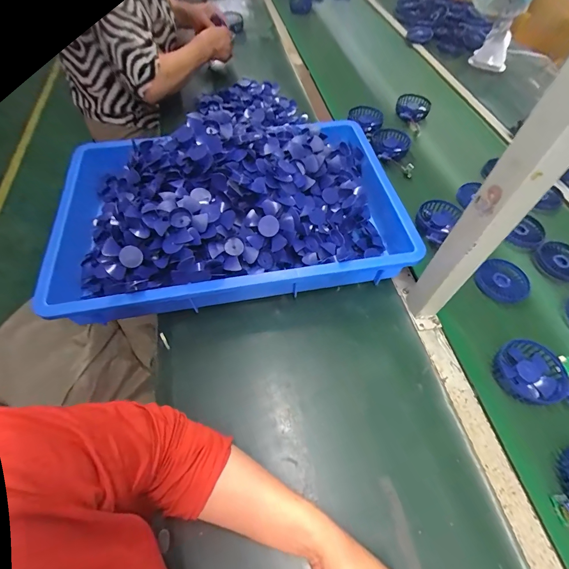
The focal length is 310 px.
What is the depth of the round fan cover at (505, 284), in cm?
54.6
